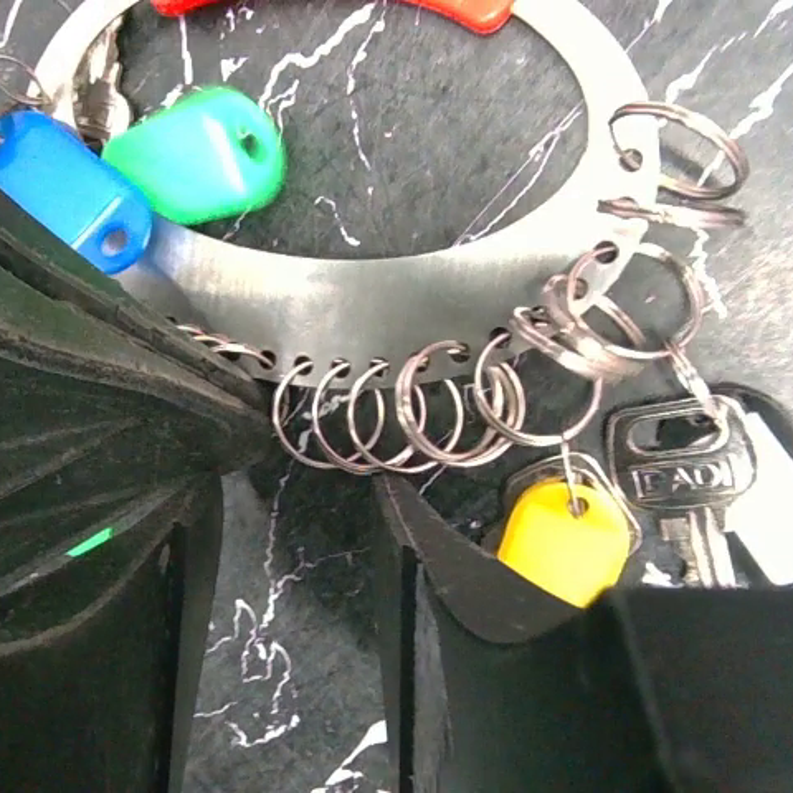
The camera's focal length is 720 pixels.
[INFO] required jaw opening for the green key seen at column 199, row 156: 3 cm
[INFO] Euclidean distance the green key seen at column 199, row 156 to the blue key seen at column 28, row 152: 4 cm
